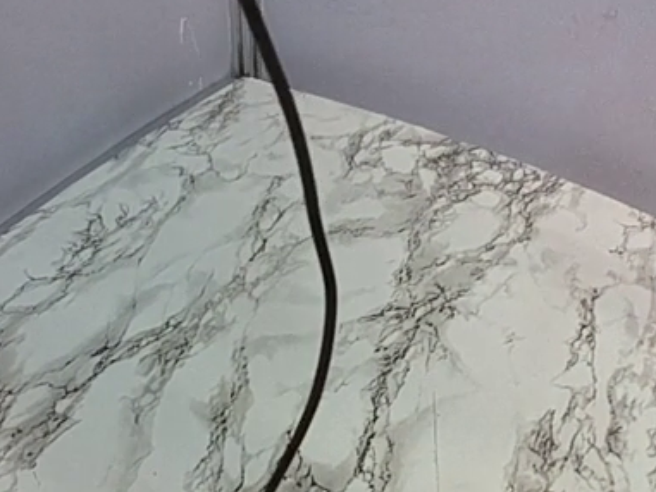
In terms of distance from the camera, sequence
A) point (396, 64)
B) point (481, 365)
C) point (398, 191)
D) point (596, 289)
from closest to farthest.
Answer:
point (481, 365), point (596, 289), point (398, 191), point (396, 64)

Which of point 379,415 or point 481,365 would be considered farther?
point 481,365

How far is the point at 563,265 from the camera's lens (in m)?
0.489

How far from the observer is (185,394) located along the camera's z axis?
0.372 metres

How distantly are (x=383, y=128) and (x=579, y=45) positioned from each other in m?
0.240

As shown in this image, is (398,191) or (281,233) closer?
(281,233)

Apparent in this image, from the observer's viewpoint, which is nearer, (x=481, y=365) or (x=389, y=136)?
(x=481, y=365)

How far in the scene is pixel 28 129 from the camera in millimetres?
515

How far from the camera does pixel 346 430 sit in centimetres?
35.8

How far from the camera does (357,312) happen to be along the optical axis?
17.22 inches

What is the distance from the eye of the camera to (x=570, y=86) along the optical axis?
595 mm

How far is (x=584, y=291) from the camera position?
46.5 centimetres

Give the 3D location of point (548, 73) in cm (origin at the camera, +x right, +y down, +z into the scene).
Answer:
(24.7, -19.3, 60.0)

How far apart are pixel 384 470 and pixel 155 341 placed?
18.8 cm

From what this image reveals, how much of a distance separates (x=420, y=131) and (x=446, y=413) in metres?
0.368

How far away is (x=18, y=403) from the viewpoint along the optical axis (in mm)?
354

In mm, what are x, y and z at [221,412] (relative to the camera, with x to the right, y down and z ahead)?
(-69, 108, 364)

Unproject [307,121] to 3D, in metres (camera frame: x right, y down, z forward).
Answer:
(-0.022, -0.143, 0.656)

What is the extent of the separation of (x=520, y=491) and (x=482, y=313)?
149 millimetres

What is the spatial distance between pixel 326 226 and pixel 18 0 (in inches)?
13.92

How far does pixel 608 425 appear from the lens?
365 millimetres

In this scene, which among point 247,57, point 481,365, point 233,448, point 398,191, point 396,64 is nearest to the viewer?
point 233,448

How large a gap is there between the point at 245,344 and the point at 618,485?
10.97 inches
